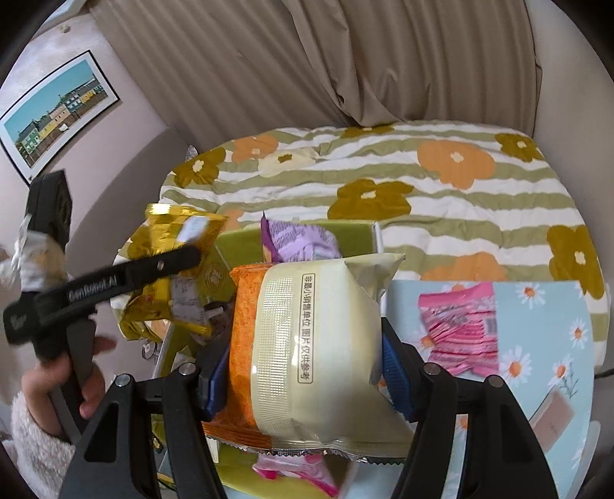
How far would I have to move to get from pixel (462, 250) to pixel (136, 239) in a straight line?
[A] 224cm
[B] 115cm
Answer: B
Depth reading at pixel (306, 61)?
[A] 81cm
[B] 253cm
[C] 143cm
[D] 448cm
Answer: A
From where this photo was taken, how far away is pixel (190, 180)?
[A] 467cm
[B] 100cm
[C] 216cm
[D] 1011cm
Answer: B
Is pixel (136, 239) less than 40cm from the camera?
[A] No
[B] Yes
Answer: A
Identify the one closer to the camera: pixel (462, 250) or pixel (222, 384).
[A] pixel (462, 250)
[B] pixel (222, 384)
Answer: B
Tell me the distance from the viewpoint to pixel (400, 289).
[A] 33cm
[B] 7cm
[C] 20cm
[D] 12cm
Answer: A
